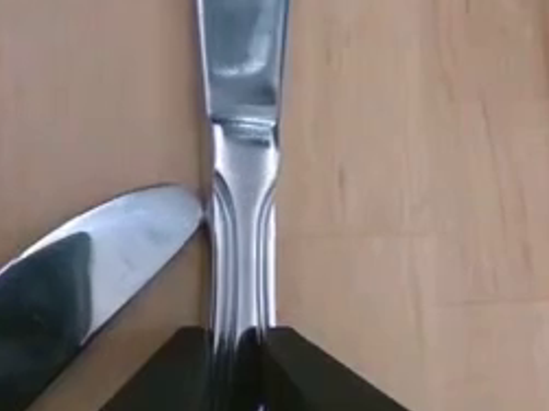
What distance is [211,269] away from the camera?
0.109 meters

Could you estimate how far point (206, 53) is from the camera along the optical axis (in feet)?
0.368

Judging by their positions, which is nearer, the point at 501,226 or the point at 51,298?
the point at 51,298

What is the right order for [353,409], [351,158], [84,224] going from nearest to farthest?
[353,409] < [84,224] < [351,158]

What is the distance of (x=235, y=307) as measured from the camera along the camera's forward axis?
10.9 cm

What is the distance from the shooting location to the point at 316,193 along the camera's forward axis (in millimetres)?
122

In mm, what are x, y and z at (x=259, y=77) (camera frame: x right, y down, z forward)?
(-3, -20, 115)

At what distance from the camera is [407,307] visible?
0.414 feet

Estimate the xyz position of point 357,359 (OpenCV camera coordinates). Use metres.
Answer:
(0.014, 0.026, 0.122)

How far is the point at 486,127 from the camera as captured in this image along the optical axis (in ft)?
0.446

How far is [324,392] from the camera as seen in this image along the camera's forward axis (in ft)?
0.273

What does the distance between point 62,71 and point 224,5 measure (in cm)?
2.8

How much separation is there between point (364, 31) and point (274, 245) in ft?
0.140

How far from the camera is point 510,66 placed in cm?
13.9

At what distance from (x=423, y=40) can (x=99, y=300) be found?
0.075 meters

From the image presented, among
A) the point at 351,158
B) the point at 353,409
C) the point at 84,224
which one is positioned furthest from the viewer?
the point at 351,158

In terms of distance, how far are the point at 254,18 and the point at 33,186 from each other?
44 mm

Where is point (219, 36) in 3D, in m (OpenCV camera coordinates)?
(-0.009, -0.027, 0.113)

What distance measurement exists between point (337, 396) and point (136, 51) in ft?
0.205

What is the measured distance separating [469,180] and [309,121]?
3.2 centimetres

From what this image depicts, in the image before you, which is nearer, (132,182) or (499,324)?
(132,182)

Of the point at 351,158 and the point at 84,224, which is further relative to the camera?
the point at 351,158

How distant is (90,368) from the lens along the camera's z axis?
103mm
